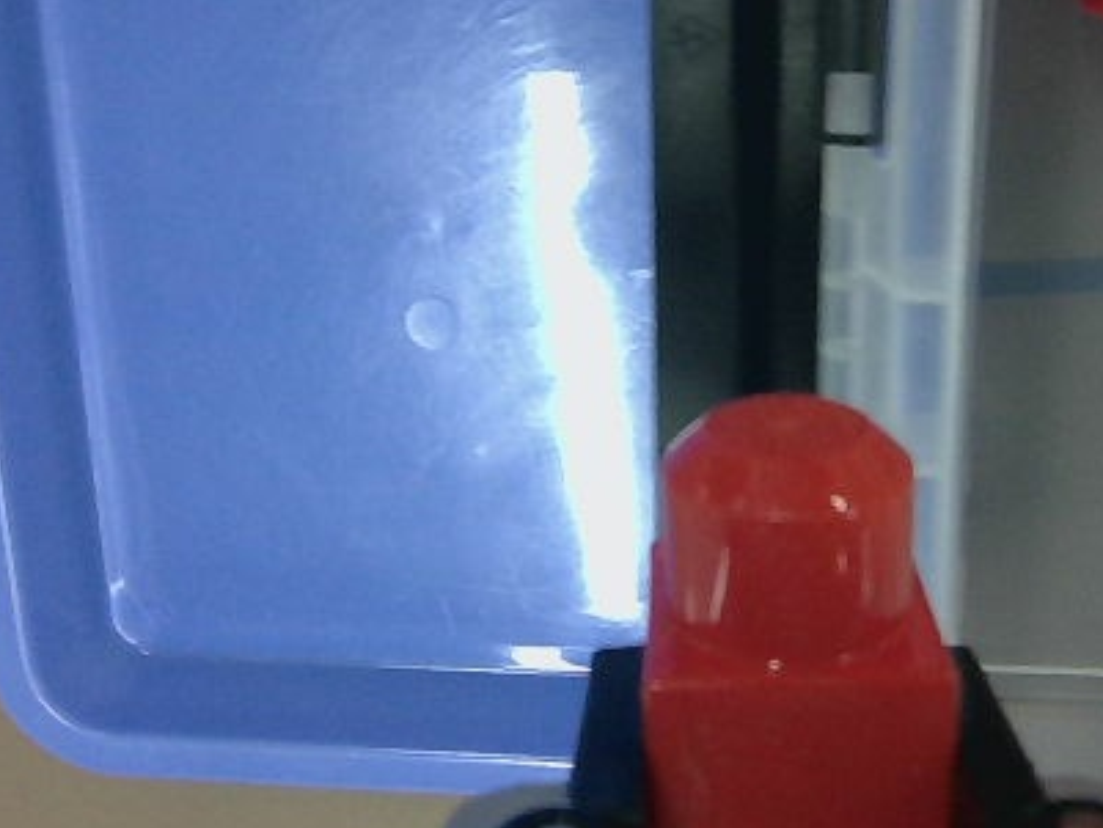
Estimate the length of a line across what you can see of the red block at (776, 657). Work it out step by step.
Real size ≈ 3.1 cm
Opposite edges: (645, 657), (953, 657)
Size in the image = 953 - 645 = 308 px
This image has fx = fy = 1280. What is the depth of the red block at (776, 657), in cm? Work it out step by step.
Depth = focal length × real size / size in the image = 1280 × 3.1 / 308 = 12.9 cm
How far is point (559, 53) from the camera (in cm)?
35.2
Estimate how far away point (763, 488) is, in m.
0.127
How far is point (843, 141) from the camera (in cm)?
19.3
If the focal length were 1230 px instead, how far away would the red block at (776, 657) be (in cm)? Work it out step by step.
Depth = focal length × real size / size in the image = 1230 × 3.1 / 308 = 12.4 cm
